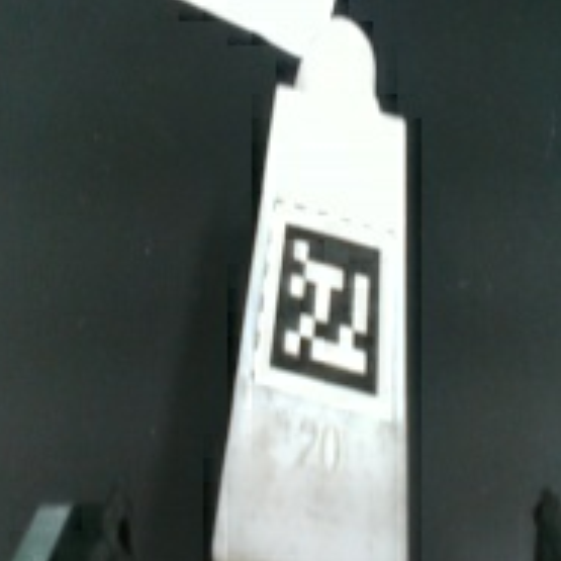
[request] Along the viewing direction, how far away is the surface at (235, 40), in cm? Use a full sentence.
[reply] Relative to the camera, the surface at (235, 40) sits at a depth of 15.9 centimetres.
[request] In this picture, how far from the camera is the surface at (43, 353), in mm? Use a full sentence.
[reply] Measured from the camera, the surface at (43, 353) is 116 millimetres away.
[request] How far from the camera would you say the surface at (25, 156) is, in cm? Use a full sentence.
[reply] Looking through the camera, the surface at (25, 156) is about 13.7 centimetres away.
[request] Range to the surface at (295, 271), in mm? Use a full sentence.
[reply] From the viewpoint of this photo, the surface at (295, 271) is 92 millimetres away.
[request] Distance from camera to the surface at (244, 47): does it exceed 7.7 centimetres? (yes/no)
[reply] Yes
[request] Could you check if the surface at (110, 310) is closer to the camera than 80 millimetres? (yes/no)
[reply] No
